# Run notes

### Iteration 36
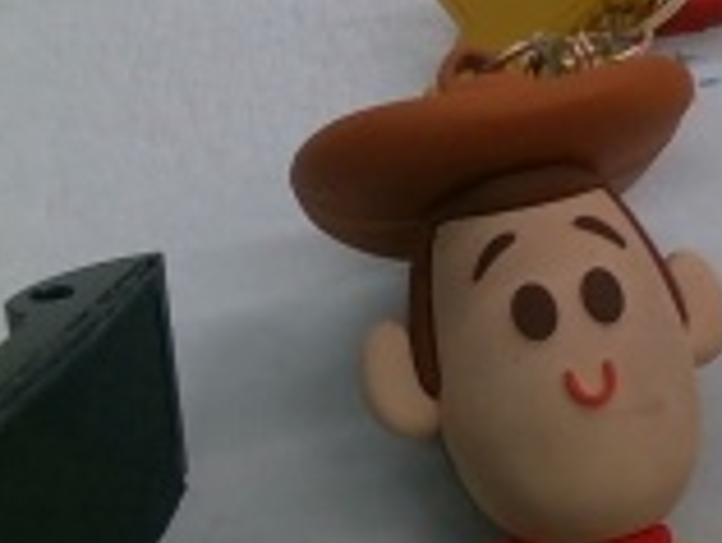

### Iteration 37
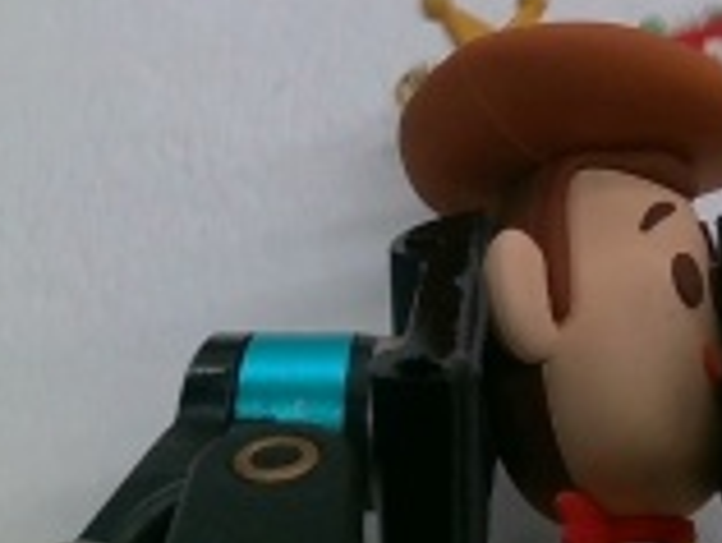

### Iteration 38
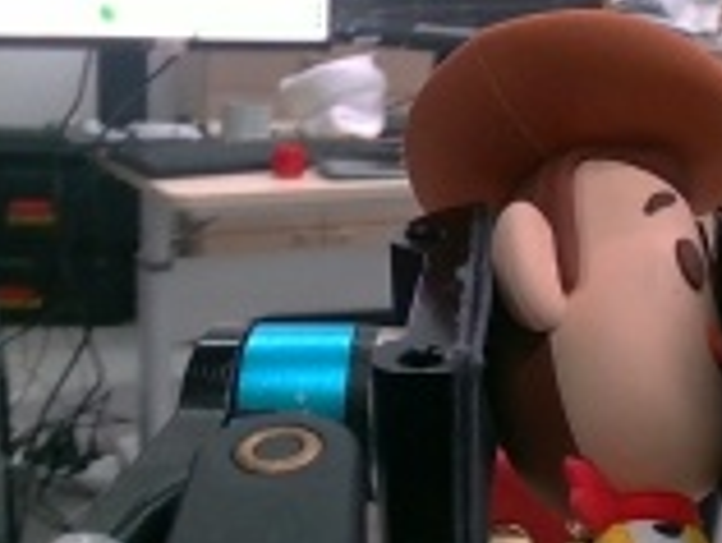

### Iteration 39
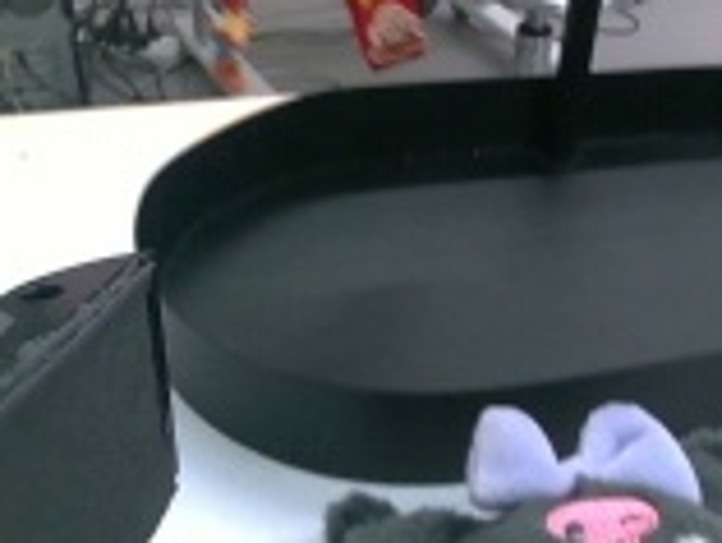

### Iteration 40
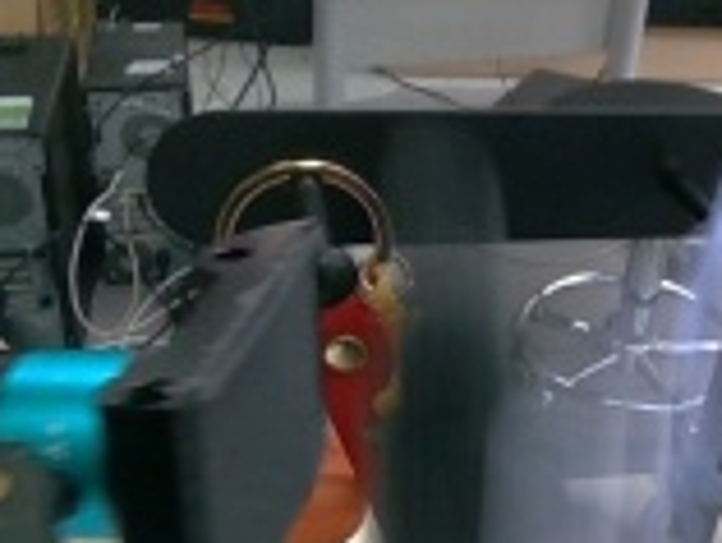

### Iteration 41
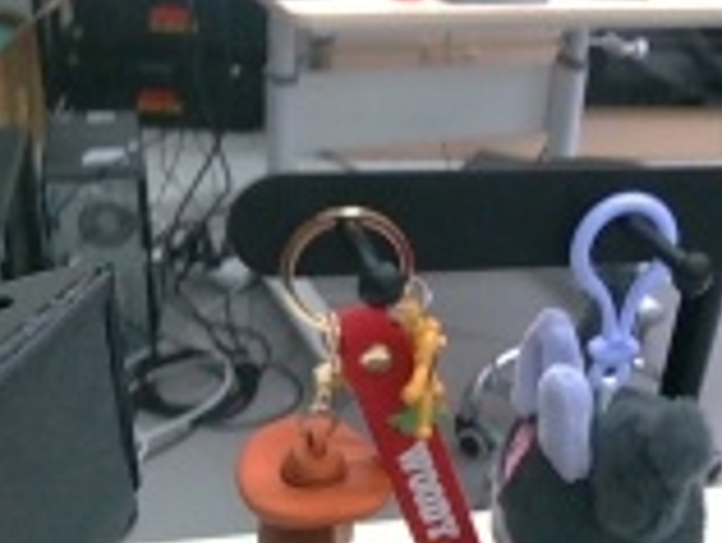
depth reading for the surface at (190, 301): 194.2 cm.
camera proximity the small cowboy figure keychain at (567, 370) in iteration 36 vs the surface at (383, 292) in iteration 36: The small cowboy figure keychain at (567, 370) in iteration 36.
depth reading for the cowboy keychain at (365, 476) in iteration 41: 24.8 cm.
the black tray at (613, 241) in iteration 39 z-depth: 32.1 cm.
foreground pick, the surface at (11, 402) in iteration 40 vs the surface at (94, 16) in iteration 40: The surface at (11, 402) in iteration 40.
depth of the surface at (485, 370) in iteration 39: 27.1 cm.
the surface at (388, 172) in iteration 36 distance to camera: 9.0 cm.
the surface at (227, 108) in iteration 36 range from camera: 13.6 cm.
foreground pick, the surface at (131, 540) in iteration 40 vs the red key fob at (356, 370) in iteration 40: The surface at (131, 540) in iteration 40.
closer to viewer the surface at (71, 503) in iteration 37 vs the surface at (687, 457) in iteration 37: The surface at (687, 457) in iteration 37.
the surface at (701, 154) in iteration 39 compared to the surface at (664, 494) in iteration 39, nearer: The surface at (664, 494) in iteration 39.
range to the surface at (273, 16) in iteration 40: 268.1 cm.
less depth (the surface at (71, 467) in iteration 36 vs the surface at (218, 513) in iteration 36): The surface at (71, 467) in iteration 36.
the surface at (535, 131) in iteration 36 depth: 8.7 cm.
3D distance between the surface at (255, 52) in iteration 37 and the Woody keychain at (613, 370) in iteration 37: 10.1 cm.
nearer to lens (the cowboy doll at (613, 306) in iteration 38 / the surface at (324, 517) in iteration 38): The surface at (324, 517) in iteration 38.
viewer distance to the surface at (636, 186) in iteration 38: 11.0 cm.
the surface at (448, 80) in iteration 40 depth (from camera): 256.1 cm.
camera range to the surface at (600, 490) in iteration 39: 17.5 cm.
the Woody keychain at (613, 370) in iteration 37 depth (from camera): 8.6 cm.
